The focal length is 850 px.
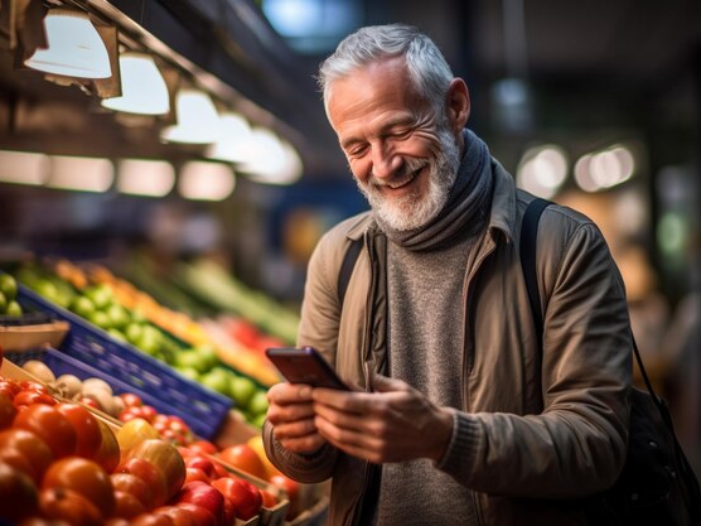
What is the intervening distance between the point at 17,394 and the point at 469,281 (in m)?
1.30

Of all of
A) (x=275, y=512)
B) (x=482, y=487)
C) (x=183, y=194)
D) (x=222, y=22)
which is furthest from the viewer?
(x=183, y=194)

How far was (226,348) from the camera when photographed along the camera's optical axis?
5.35m

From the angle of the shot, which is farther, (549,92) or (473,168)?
(549,92)

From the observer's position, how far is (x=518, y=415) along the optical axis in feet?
7.04

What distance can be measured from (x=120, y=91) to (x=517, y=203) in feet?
4.57

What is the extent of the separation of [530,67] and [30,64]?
14088 mm

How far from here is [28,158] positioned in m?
5.36

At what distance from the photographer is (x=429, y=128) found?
229cm

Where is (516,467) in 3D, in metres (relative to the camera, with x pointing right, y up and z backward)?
(0.38, -0.47, -1.95)

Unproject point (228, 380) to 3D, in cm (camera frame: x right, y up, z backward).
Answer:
(-61, -59, -426)

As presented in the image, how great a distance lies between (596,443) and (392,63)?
1.10 m

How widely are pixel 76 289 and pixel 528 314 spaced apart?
10.7 ft

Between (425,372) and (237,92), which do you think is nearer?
(425,372)

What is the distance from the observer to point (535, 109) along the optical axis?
16.7 metres

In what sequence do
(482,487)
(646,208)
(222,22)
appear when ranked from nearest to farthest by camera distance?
1. (482,487)
2. (222,22)
3. (646,208)

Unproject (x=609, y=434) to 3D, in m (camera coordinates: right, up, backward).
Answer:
(0.63, -0.41, -2.06)

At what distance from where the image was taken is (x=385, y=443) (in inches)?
71.7

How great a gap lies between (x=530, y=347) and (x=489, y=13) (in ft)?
33.5

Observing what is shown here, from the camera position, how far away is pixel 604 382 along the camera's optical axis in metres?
2.10

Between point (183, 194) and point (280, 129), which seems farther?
point (183, 194)

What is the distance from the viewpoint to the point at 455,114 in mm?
2402

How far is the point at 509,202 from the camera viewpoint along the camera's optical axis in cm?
232
